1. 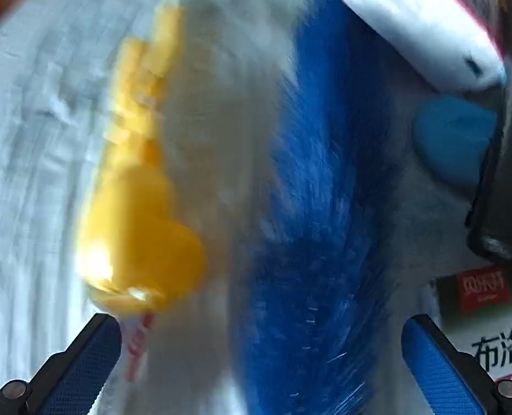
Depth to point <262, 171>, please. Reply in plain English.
It's about 15.3 centimeters away.
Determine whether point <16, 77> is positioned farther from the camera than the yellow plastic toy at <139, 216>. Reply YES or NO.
YES
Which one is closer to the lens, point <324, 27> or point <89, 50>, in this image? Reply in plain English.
Point <324, 27> is closest.
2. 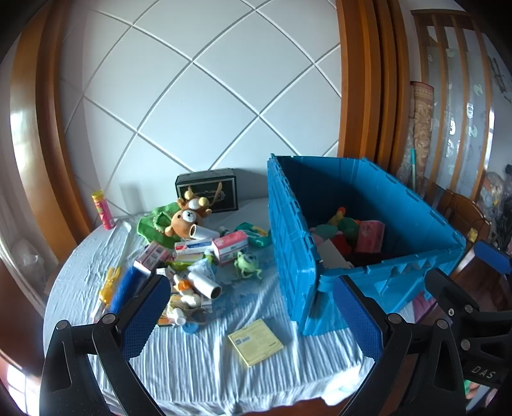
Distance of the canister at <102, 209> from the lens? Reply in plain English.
Estimated at 77.4 centimeters.
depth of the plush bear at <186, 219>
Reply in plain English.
Its depth is about 65.8 centimeters.
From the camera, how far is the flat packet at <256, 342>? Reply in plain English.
Roughly 41.2 centimeters.
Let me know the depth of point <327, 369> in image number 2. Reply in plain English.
About 33.8 centimeters.
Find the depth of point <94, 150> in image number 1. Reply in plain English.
It's roughly 17.1 centimeters from the lens.
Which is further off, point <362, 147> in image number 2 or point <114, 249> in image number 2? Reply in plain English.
Point <362, 147> in image number 2, by depth.
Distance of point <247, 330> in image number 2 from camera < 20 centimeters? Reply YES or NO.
NO
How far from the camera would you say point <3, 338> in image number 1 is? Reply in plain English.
14.0 centimeters from the camera.
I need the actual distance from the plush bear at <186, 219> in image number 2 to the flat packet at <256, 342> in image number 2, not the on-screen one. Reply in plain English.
That's roughly 45.2 centimeters.
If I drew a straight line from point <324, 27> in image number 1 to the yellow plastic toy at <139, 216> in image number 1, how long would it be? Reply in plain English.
My estimate is 10.5 centimeters.
